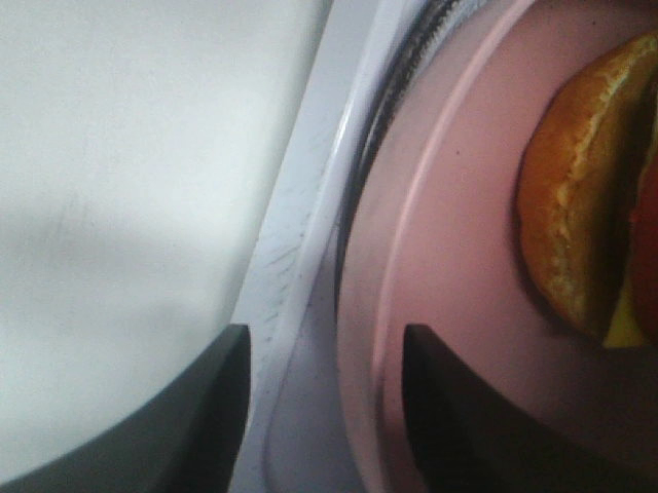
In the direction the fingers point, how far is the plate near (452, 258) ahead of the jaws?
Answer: About 2.0 inches.
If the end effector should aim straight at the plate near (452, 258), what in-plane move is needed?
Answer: 1.6 inches right; 0.1 inches up.
